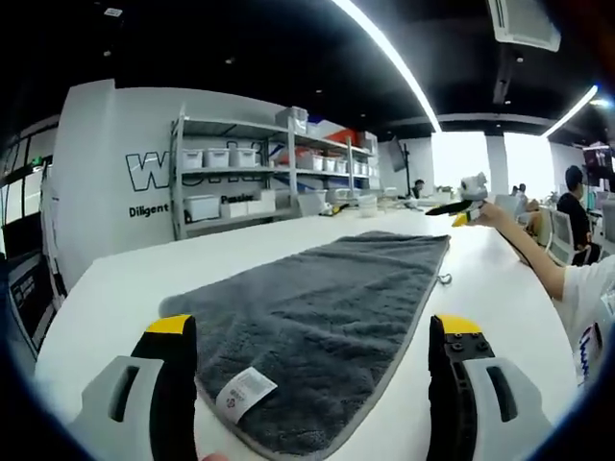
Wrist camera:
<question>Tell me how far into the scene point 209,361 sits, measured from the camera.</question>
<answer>140 millimetres</answer>
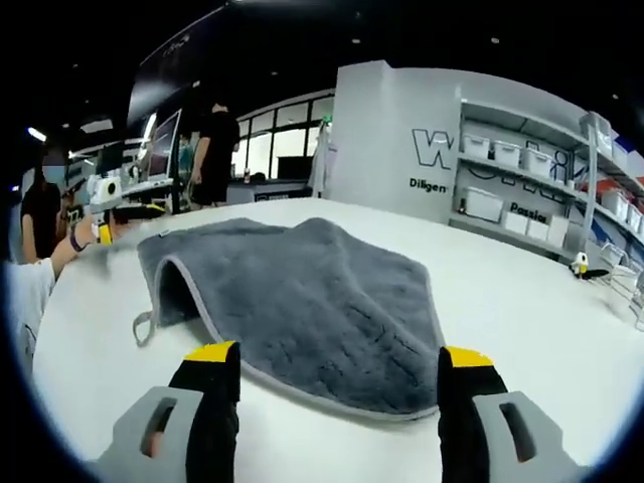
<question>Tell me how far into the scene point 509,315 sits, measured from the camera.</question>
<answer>223 millimetres</answer>
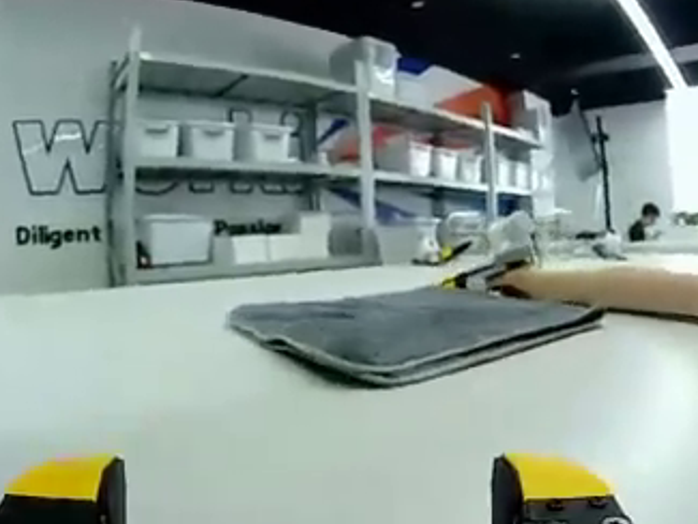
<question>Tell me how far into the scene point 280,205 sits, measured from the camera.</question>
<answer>3250 millimetres</answer>
